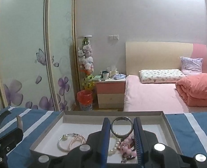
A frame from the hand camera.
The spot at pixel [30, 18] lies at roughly 117.4 cm from the camera.
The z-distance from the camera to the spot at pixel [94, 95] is 226.2 cm.
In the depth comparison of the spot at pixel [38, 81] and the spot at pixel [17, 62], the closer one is the spot at pixel [17, 62].
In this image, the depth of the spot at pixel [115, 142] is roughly 31.2 cm.
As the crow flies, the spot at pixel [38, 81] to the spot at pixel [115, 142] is 133.9 cm.
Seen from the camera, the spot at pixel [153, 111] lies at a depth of 38.3 cm.
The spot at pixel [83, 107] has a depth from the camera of 209.0 cm.
